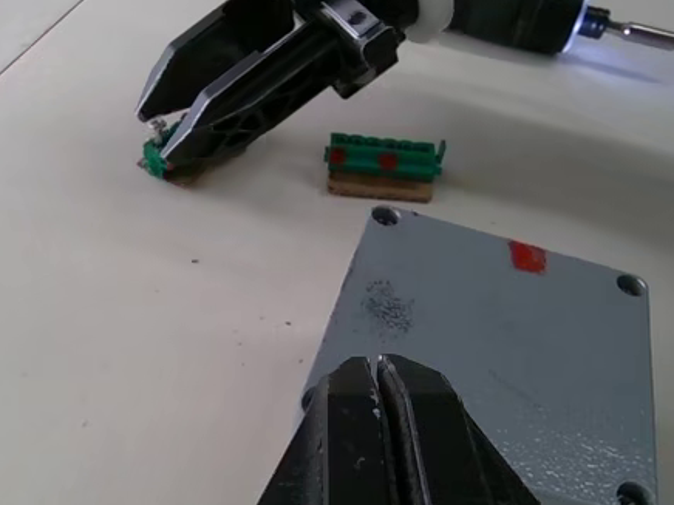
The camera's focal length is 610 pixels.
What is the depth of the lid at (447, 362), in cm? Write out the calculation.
Physical span ~ 7.8 cm
Endpoints: (330, 319), (655, 441)
Apparent span = sqrt((655 - 330)**2 + (441 - 319)**2) = 347 px
Distance from the camera = focal length * physical span / apparent span = 610 * 7.8 / 347 = 13.7 cm
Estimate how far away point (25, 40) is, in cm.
30.2
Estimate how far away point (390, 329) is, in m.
0.15
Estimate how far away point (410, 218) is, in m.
0.17
